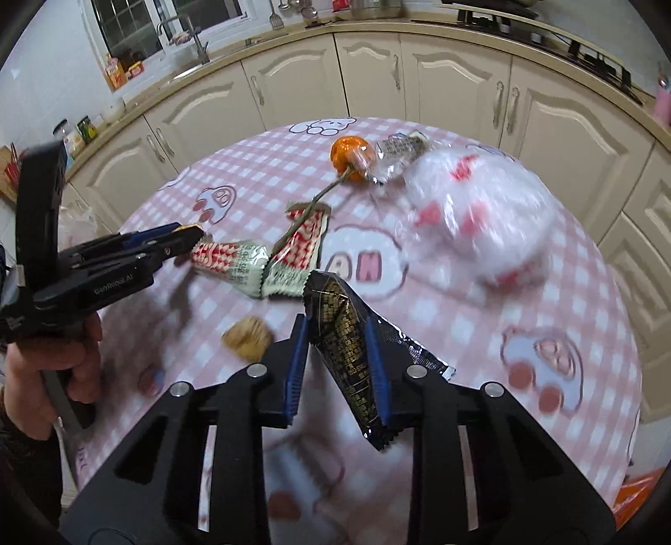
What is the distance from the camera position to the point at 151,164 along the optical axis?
2.619 ft

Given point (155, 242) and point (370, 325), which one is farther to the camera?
point (155, 242)

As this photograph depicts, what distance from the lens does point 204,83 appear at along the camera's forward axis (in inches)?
28.41

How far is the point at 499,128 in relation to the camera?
1.827ft

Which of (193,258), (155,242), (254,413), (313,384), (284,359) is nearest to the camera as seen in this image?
(254,413)

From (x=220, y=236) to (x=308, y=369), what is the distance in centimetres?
13.5

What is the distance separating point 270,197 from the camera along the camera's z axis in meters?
0.218

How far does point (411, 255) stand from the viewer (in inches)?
6.19

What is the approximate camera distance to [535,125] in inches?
17.49

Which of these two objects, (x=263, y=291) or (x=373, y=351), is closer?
(x=373, y=351)

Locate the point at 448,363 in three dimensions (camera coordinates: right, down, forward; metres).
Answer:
(0.057, 0.053, 0.116)

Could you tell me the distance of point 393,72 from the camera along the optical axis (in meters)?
0.750

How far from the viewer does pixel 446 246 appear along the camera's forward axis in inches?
5.54

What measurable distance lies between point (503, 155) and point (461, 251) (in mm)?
151

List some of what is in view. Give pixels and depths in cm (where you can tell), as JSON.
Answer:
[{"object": "tangerine", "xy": [351, 155], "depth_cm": 17.8}, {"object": "white plastic bag", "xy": [474, 209], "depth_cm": 12.3}, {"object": "brown nut shell", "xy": [248, 336], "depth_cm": 13.3}, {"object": "black snack wrapper", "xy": [348, 339], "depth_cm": 11.2}, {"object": "clear foil wrapper", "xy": [398, 155]}, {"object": "orange bag", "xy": [646, 488]}]

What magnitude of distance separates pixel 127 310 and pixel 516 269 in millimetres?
295

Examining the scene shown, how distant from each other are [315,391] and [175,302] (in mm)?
130

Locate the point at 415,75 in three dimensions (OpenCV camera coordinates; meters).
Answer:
(0.264, -0.615, 0.682)
